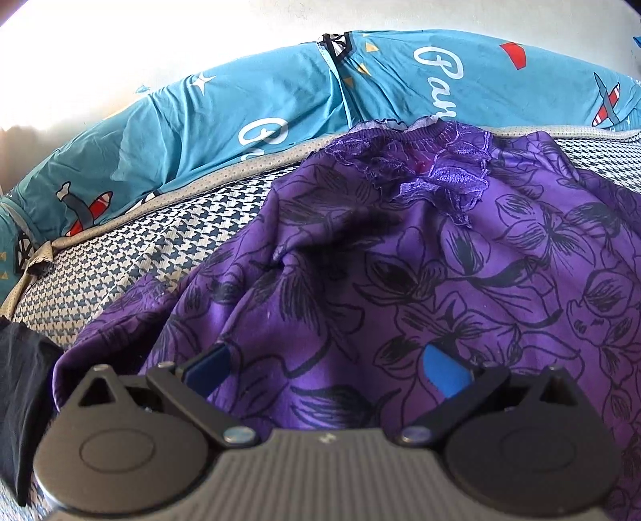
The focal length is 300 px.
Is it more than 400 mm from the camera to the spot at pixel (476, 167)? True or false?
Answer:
false
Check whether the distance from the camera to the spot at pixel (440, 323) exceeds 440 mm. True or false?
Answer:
false
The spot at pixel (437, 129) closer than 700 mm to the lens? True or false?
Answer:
true
